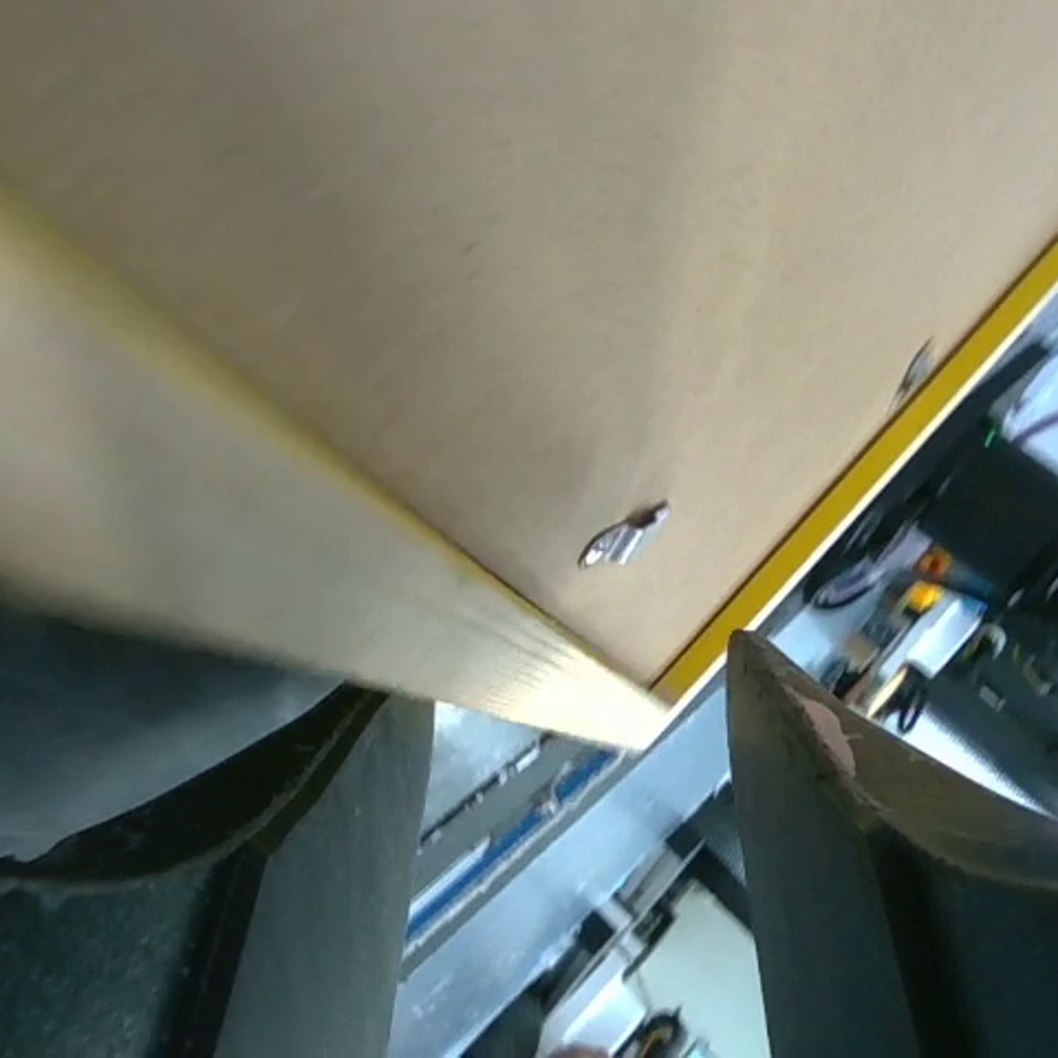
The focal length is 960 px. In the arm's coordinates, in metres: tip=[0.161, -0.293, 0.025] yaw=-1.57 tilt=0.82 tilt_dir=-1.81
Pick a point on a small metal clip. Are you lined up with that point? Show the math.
Small metal clip: at (622, 538)
Spot straight below the gripper: (525, 605)
Offset right in the picture ≈ 0.025 m
Offset up in the picture ≈ -0.011 m (measured in the arm's xy plane; from this camera angle, the point appears above the landing spot)
Picture right, in the arm's axes = (cos(yaw), sin(yaw)) = (cos(-1.57), sin(-1.57)) = (0.001, -1.000)
Picture up, in the arm's axes = (-sin(yaw), cos(yaw)) = (1.000, 0.001)
Move = offset right × picture right + offset up × picture up = 0.025 × (0.001, -1.000) + (-0.011) × (1.000, 0.001) = (-0.011, -0.025) m
New position = tip + move = (0.161, -0.293) + (-0.011, -0.025) = (0.150, -0.318) m
Distance to move = √((-0.011)² + (-0.025)²) = 0.027 m
Lined up (within 0.02 m)? 0.027 ≥ 0.02, so no
